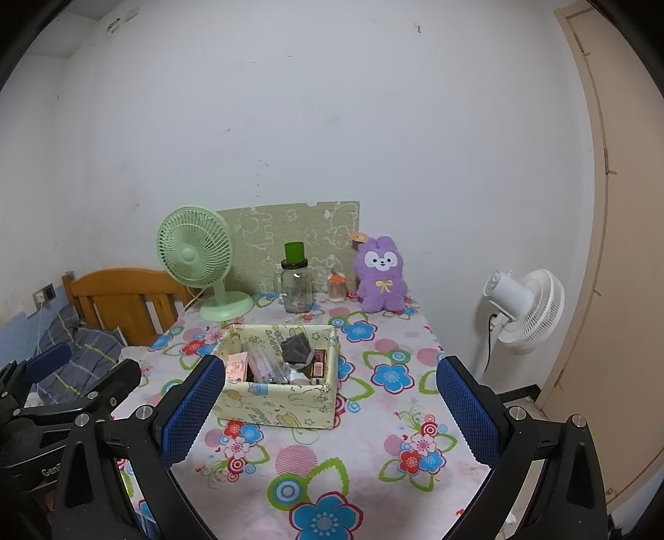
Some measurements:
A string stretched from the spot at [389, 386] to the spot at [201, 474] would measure 341 millimeters.
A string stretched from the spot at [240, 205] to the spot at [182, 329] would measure 401 millimeters.
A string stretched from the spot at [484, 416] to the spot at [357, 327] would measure 546 millimeters.
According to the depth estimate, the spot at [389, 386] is 418 millimeters from the camera.
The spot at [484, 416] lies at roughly 66 millimeters from the camera.
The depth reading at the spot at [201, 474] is 249 millimeters.
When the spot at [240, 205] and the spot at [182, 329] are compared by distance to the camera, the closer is the spot at [182, 329].
